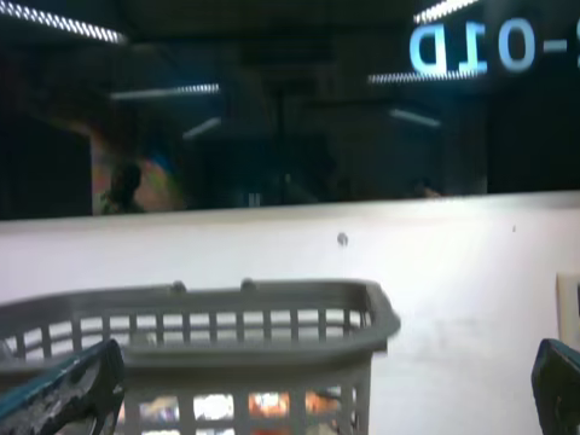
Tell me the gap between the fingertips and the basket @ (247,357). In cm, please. roughly 16.2 cm
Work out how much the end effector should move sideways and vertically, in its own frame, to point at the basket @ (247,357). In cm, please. 5.4 cm left / 10.7 cm down
